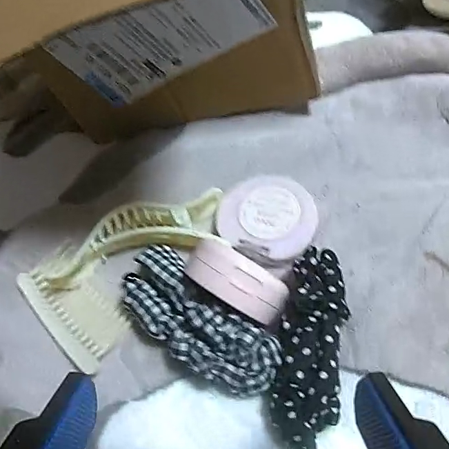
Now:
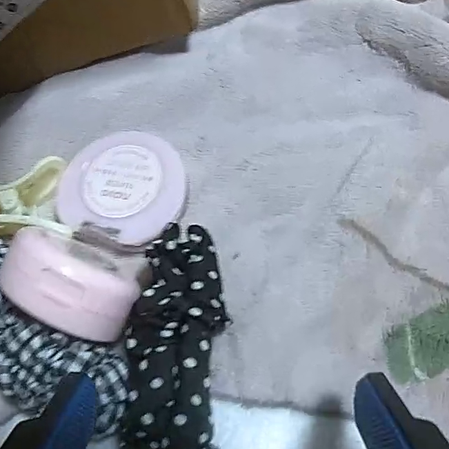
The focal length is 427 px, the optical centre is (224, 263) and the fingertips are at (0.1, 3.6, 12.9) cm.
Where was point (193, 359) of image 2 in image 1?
[331, 336]
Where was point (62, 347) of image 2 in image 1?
[237, 324]
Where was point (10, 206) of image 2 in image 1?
[182, 221]
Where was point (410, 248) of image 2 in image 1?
out of view
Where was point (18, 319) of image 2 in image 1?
[201, 304]
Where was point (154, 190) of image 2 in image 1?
[294, 221]
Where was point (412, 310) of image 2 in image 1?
out of view
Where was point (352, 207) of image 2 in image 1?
[432, 244]
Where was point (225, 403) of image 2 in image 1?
[346, 372]
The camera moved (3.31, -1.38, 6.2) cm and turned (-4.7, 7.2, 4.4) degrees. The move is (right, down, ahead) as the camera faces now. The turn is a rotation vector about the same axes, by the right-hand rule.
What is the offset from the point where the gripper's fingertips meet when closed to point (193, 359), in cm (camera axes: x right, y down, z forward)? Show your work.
Match in image 1: (331, 336)
Lens distortion: small
Corrected for the turn = (331, 336) rotated by (4.7, -7.2, -4.4) degrees = (278, 293)
Disparity in x = 278 - 193 = 85 px
Pixels from centre = 278 - 224 = 54 px
Depth = (focal length · move right - pixels from centre · move ahead) / disparity = (427 · 3.31 - 54 · 6.2) / 85 = (1413.37 - 334.8) / 85 = 1078.57 / 85 = 12.7 cm
Right of the camera = (x - centre x) · depth / focal length = (193 - 224) · 12.7 / 427 = -0.9 cm
Down from the camera = (y - centre y) · depth / focal length = (359 - 263) · 12.7 / 427 = 2.9 cm
From the fingertips = (right, down, depth) - fingertips = (-0.9, 2.9, 12.7) - (0.1, 3.6, 12.9) = (-1.0, -0.7, -0.2) cm
Between the fingers? yes
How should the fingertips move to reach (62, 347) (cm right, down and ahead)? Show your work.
Match in image 1: (237, 324)
Lens distortion: too large to triangulate
Estimated depth ≈ 13.6 cm
Right of the camera ≈ -5.5 cm
Down from the camera ≈ 2.9 cm
From the fingertips = (right, down, depth) - fingertips = (-5.5, 2.9, 13.6) - (0.1, 3.6, 12.9) = (-5.6, -0.7, 0.7) cm
Between the fingers? no
